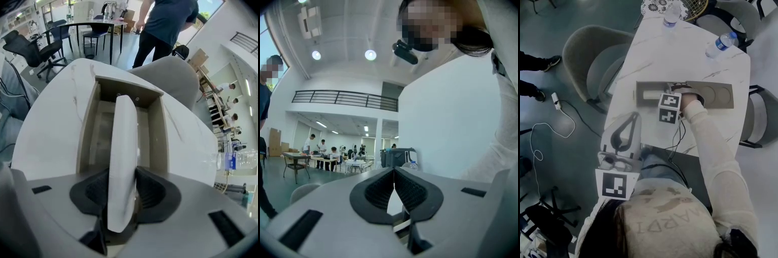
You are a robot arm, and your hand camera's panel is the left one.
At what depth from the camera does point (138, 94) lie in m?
0.128

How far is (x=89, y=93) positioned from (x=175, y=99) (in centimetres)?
25.3

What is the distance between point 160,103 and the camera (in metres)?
0.135

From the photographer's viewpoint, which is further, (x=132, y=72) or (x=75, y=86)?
(x=132, y=72)

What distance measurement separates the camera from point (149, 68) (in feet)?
1.142

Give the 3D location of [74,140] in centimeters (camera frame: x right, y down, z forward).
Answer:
(-9.5, 2.0, 11.4)

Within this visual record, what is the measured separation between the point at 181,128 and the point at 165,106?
79mm

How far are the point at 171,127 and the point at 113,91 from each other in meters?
0.168

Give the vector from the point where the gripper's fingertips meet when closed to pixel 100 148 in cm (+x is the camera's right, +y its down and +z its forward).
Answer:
(-3.7, -1.9, 2.0)

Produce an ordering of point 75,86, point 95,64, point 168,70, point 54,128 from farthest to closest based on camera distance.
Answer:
point 168,70
point 95,64
point 75,86
point 54,128

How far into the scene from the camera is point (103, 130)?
0.431ft

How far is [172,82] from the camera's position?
0.346 metres

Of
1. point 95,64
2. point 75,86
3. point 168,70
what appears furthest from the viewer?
point 168,70

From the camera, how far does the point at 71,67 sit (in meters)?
0.145

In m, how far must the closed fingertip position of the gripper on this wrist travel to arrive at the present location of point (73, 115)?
0.122

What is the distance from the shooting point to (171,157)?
0.554 feet

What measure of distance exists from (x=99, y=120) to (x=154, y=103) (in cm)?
10.8

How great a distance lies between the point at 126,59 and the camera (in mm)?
1382

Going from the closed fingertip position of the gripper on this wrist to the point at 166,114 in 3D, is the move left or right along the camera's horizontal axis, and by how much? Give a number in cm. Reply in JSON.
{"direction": "right", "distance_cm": 11.5}

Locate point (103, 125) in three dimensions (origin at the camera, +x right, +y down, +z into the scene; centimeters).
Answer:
(-4.4, -0.7, 12.8)

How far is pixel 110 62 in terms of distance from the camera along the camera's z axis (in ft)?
3.764

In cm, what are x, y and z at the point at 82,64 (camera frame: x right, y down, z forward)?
(-13.1, -18.6, 15.7)

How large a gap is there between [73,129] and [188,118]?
0.320 meters

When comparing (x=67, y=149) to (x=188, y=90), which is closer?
(x=67, y=149)

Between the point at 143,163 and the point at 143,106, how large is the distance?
0.369 feet

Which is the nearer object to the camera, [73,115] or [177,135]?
[73,115]

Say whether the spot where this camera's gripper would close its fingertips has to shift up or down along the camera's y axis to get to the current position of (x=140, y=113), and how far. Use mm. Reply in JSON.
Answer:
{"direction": "up", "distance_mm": 84}
